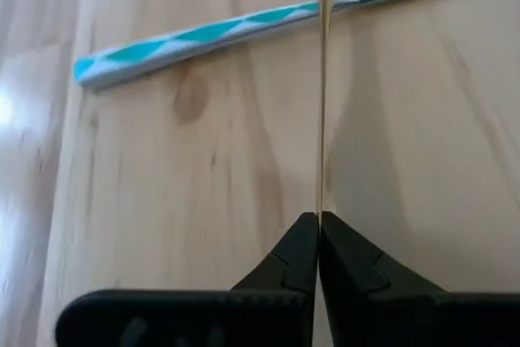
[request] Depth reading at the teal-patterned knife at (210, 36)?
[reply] 142 mm
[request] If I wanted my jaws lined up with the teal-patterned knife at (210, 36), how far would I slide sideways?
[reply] left: 46 mm
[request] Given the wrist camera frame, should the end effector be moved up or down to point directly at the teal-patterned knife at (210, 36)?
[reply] up
